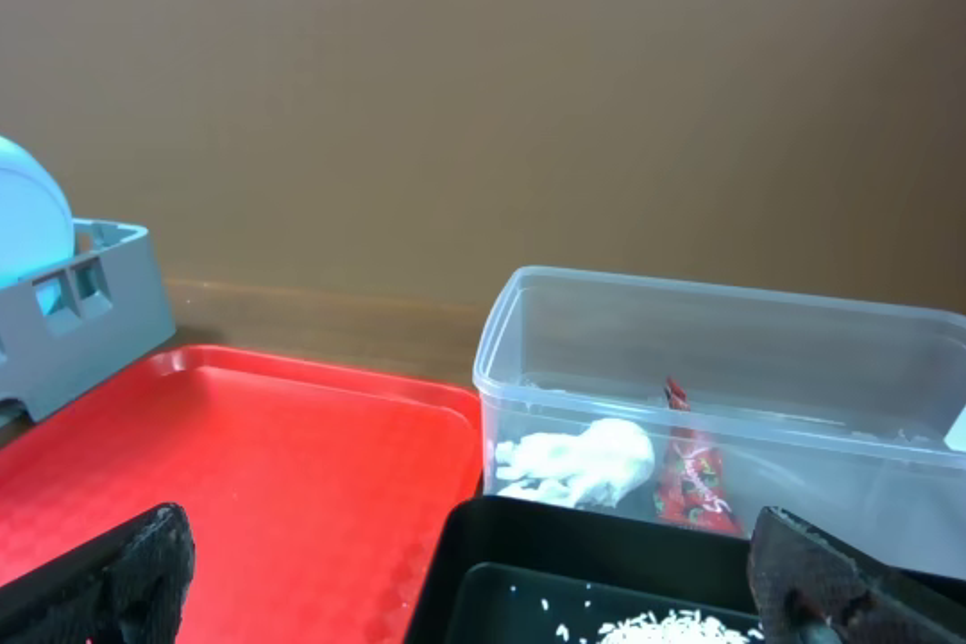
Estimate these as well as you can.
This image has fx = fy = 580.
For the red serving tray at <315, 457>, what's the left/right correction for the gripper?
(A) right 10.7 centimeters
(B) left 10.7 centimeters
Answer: B
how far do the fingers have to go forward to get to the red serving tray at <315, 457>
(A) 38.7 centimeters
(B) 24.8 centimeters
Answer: B
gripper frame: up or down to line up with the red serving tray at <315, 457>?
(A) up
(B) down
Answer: B
